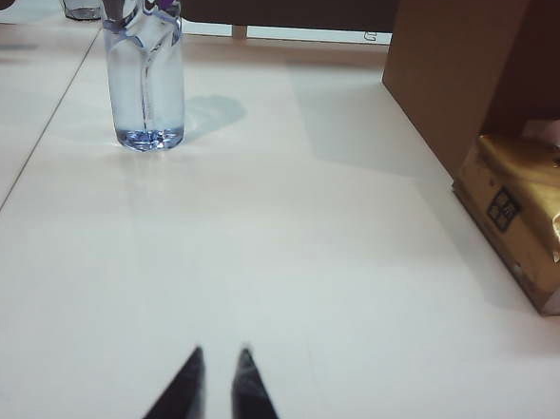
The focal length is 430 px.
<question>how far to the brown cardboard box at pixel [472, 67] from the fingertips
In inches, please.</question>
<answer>about 13.9 in</answer>
